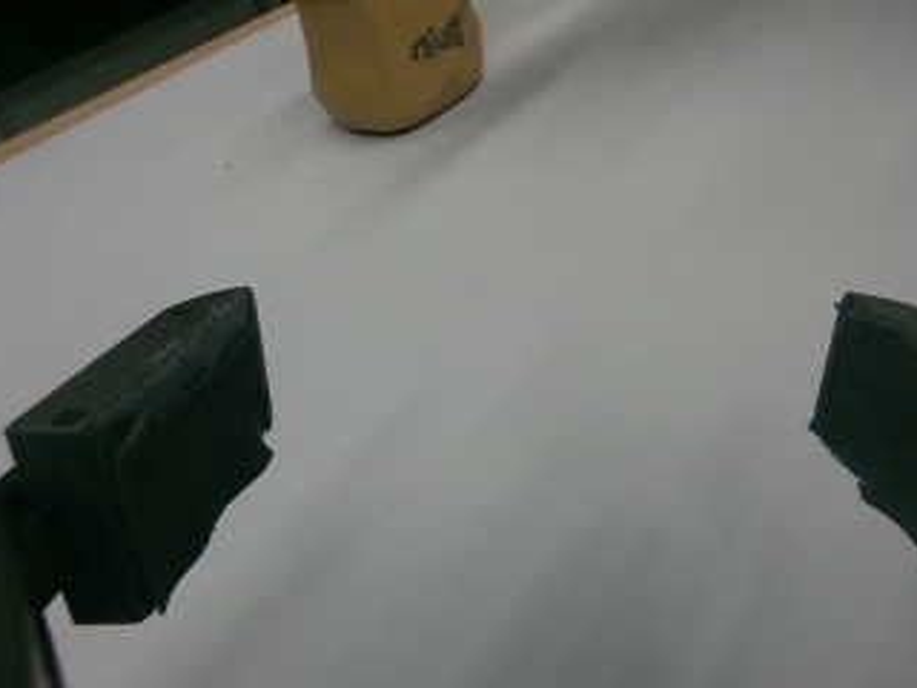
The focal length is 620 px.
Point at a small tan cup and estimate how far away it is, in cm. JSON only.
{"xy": [391, 61], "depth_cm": 26.3}
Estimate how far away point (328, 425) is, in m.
0.175
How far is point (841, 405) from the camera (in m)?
0.090
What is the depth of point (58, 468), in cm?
6.4
